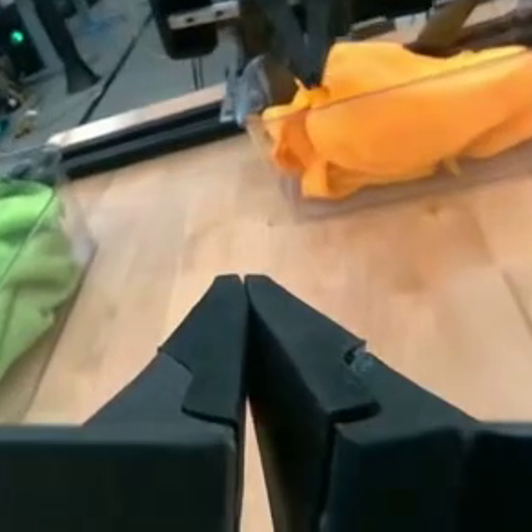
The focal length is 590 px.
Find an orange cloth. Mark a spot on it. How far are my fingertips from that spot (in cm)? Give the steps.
Where the fingertips would meet: pixel (243, 313), depth ~ 11.0 cm
Orange cloth: pixel (445, 110), depth ~ 42.6 cm
Forward = object depth - fingertip depth = 42.6 - 11.0 = 31.6 cm
Right of the fingertips ~ 17.5 cm
Down from the fingertips ~ -9.2 cm
Total distance = sqrt(forward**2 + right**2 + down**2) = sqrt(31.6**2 + 17.5**2 + (-9.2)**2) = 37.3 cm
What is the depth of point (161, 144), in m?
0.72
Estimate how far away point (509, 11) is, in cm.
49.1
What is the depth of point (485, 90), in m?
0.42
